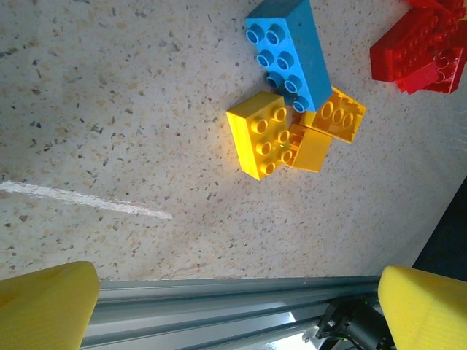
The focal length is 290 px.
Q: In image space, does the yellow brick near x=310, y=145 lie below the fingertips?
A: no
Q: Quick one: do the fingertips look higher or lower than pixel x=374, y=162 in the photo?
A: lower
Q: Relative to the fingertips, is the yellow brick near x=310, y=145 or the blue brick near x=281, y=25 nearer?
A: blue brick
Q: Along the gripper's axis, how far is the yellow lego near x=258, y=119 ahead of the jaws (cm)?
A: 9.5
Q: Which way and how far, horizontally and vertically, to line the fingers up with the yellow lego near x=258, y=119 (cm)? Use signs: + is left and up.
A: [-1.2, +2.6]
